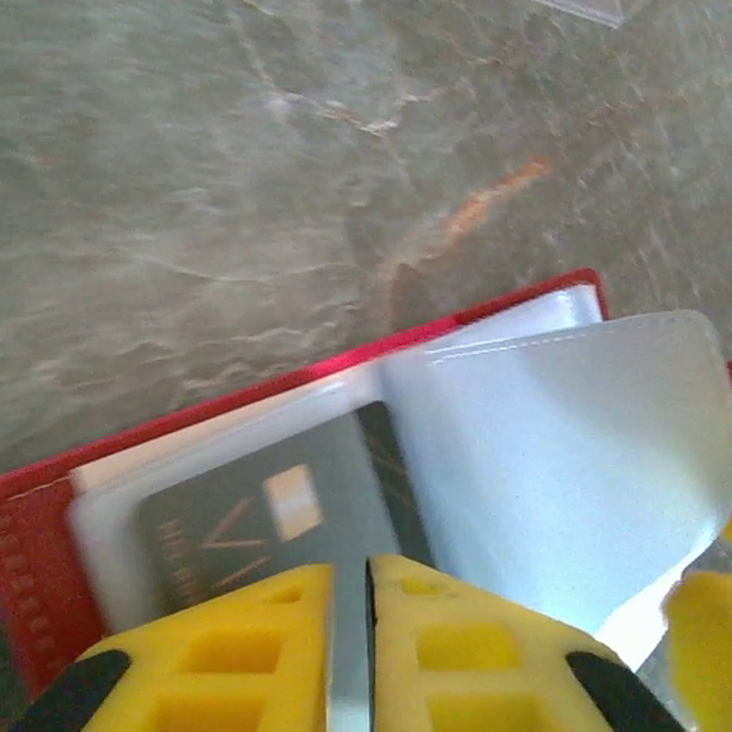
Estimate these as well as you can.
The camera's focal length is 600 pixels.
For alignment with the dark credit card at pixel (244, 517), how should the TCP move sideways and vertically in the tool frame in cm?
1.7 cm to the left, 0.9 cm up.
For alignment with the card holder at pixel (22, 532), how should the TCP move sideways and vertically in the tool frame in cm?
4.6 cm to the left, 1.5 cm up.
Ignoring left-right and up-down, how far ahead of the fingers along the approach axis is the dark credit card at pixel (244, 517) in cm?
0.6 cm.
